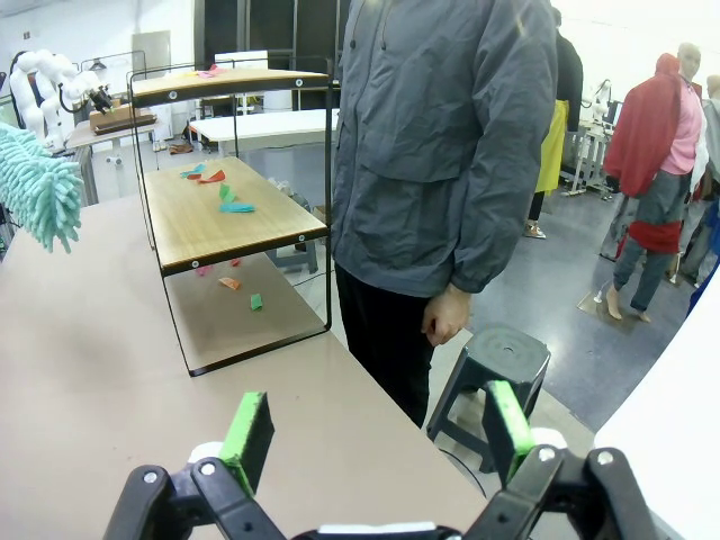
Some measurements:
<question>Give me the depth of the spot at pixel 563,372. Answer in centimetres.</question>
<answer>171.5</answer>
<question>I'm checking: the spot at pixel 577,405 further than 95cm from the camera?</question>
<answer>Yes.</answer>
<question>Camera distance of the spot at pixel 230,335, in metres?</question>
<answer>0.558</answer>
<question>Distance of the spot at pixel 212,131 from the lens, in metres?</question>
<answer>1.805</answer>
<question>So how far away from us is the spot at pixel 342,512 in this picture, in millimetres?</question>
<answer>345</answer>
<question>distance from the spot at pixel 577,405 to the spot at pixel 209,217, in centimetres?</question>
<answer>166.8</answer>
